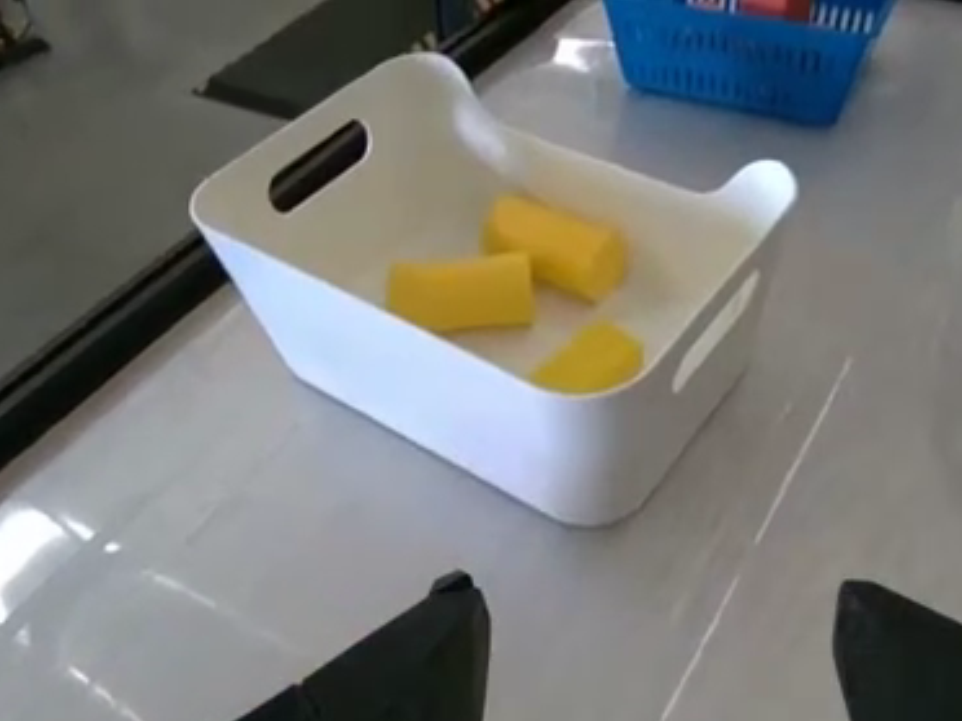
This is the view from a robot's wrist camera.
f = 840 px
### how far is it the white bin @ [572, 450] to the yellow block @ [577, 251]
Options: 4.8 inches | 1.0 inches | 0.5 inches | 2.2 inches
4.8 inches

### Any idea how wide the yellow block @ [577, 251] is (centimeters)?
3.0 centimeters

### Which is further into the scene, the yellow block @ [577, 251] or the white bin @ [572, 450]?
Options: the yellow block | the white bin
the yellow block

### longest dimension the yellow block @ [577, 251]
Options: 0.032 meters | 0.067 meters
0.067 meters

